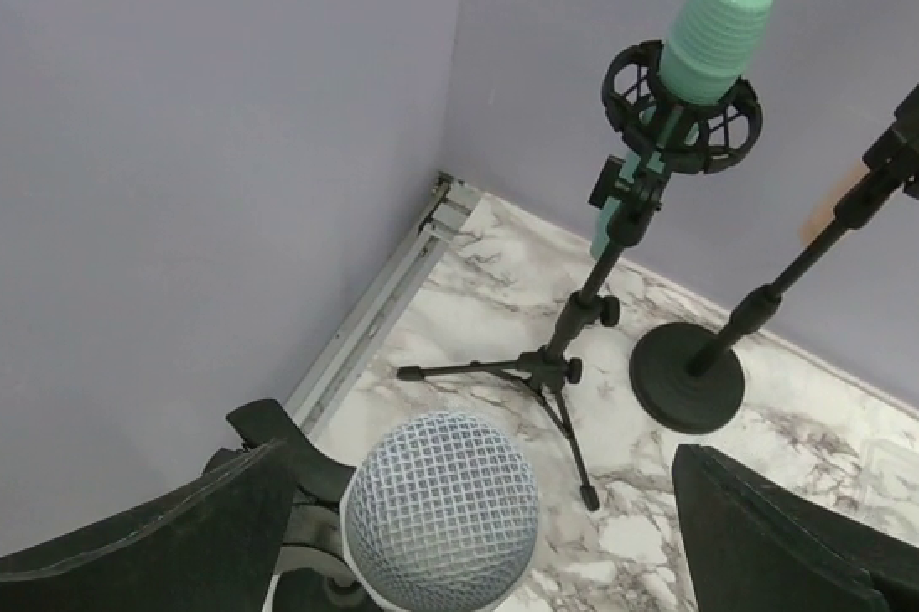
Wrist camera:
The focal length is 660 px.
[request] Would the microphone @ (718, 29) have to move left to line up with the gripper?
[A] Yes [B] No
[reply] A
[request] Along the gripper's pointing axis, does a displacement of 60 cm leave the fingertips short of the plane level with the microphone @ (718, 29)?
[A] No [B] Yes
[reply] A
